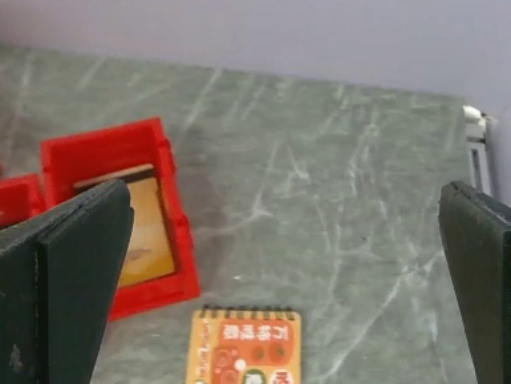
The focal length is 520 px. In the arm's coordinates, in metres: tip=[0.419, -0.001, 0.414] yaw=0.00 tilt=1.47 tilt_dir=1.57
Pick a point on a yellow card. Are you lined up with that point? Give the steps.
Yellow card: pixel (243, 350)
Where the gripper would land if it went straight down: (266, 382)
Error right in the picture ~ -0.024 m
Error up in the picture ~ 0.027 m
Picture right, in the arm's axes = (cos(yaw), sin(yaw)) = (cos(0.00), sin(0.00)) = (1.000, 0.000)
Picture up, in the arm's axes = (-sin(yaw), cos(yaw)) = (0.000, 1.000)
Move = error right * picture right + error up * picture up = -0.024 * (1.000, 0.000) + 0.027 * (0.000, 1.000) = (-0.024, 0.027) m
Goal = tip + move = (0.419, -0.001) + (-0.024, 0.027) = (0.395, 0.026) m
Distance to move = sqrt((-0.024)**2 + 0.027**2) = 0.036 m
Lined up (within 0.02 m)? 0.036 >= 0.02, so no
